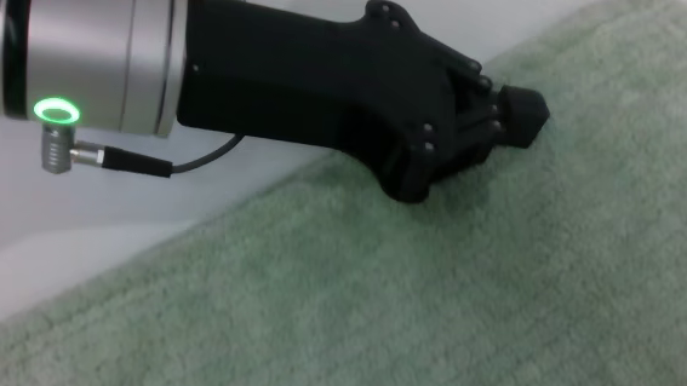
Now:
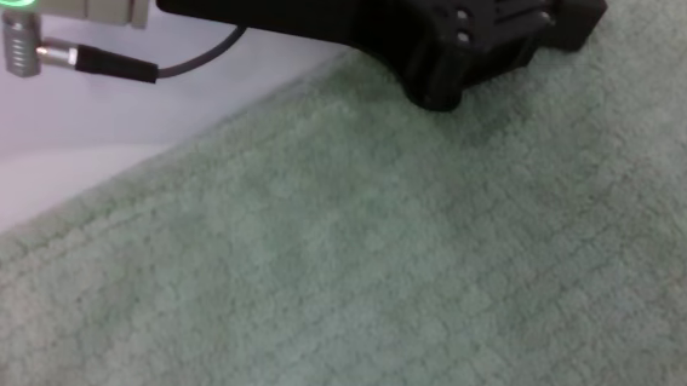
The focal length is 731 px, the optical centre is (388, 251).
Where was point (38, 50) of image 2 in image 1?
[70, 151]
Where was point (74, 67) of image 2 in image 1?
[101, 165]
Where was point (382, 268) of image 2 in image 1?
[363, 341]
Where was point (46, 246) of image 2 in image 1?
[70, 320]
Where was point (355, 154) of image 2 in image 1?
[342, 241]
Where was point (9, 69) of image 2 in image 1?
[44, 167]
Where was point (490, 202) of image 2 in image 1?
[457, 285]
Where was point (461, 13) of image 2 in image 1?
[427, 126]
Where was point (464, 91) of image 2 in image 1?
[432, 186]
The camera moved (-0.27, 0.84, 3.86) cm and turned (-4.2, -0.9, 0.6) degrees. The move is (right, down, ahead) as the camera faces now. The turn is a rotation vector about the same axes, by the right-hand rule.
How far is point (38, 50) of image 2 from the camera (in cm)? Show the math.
Same point in image 1: (70, 151)
Lens distortion: small
Without the rotation = (70, 151) rotated by (4.2, 0.9, -0.6) degrees = (78, 100)
Parallax in y = 100 − 50 = 50 px
Pixels from centre = 100 − 251 = -151 px
Depth = (focal length × move down − pixels from centre × move ahead) ÷ parallax = (731 × 0.84 − (-151) × 3.86) ÷ 50 = (614.04 − (-582.86)) ÷ 50 = 1196.9 ÷ 50 = 23.9 cm
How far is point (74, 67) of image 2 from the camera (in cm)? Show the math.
Same point in image 1: (101, 165)
Lens distortion: small
Without the rotation = (101, 165) rotated by (4.2, 0.9, -0.6) degrees = (110, 114)
Parallax in y = 114 − 67 = 47 px
Pixels from centre = 114 − 251 = -137 px
Depth = (focal length × move down − pixels from centre × move ahead) ÷ parallax = (731 × 0.84 − (-137) × 3.86) ÷ 47 = (614.04 − (-528.82)) ÷ 47 = 1142.86 ÷ 47 = 24.3 cm
